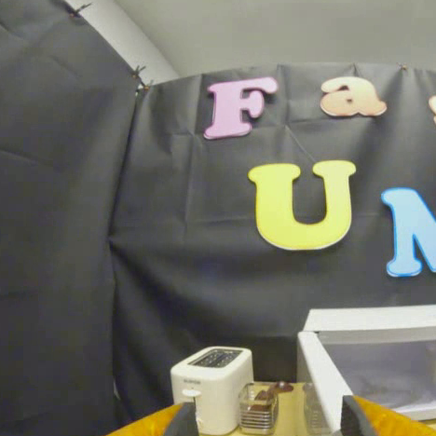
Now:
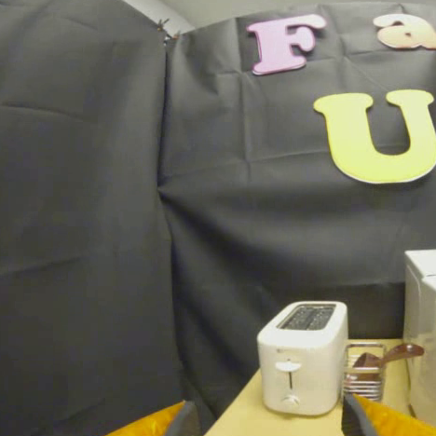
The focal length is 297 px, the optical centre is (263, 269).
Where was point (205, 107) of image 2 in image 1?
[158, 166]
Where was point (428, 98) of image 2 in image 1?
[350, 169]
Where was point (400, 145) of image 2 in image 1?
[317, 215]
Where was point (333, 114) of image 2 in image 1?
[263, 183]
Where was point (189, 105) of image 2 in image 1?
[145, 162]
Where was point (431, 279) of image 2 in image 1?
[304, 335]
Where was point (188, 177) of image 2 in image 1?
[135, 231]
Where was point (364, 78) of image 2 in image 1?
[298, 148]
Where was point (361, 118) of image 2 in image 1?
[287, 189]
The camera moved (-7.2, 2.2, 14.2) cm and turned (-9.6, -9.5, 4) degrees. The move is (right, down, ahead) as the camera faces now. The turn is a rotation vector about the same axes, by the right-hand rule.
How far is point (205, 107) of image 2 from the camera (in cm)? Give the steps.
Same point in image 1: (158, 166)
Lens distortion: too large to triangulate
Depth ≈ 82.1 cm
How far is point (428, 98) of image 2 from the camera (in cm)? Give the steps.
Same point in image 1: (350, 169)
Lens distortion: too large to triangulate
Depth ≈ 62.8 cm
